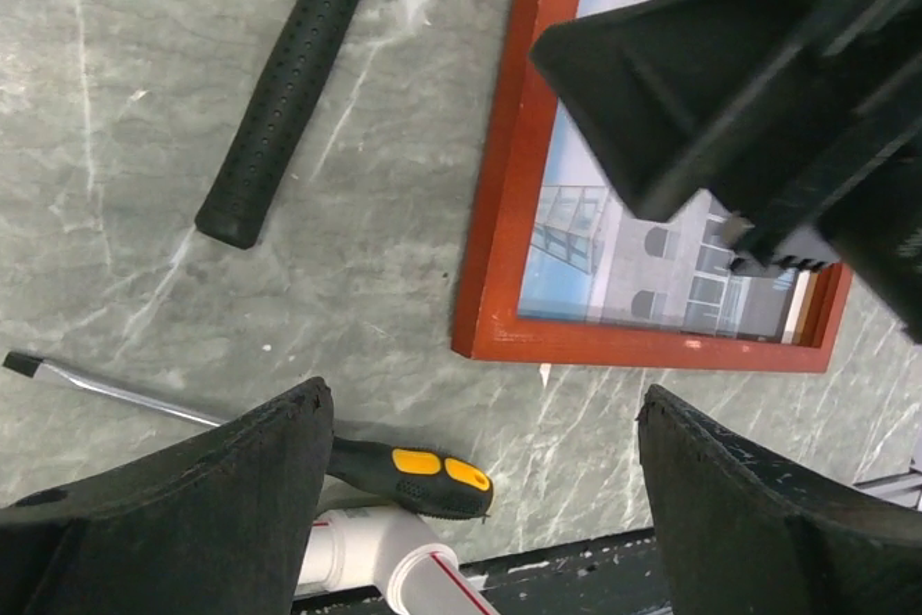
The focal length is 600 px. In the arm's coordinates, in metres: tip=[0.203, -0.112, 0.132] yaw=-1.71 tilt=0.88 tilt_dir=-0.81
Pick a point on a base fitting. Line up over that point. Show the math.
Base fitting: pixel (398, 575)
Going straight down, the gripper lands at: (316, 304)
Error right in the image ≈ 0.010 m
Error up in the image ≈ -0.106 m
Image right, in the arm's axes = (cos(yaw), sin(yaw)) = (cos(-1.71), sin(-1.71)) = (-0.139, -0.990)
Image up, in the arm's axes = (-sin(yaw), cos(yaw)) = (0.990, -0.139)
Move = error right × image right + error up × image up = 0.010 × (-0.139, -0.990) + (-0.106) × (0.990, -0.139) = (-0.106, 0.005) m
New position = tip + move = (0.203, -0.112) + (-0.106, 0.005) = (0.097, -0.107) m
Distance to move = √((-0.106)² + 0.005²) = 0.106 m
Lined up already (within 0.02 m)? 0.106 ≥ 0.02, so no
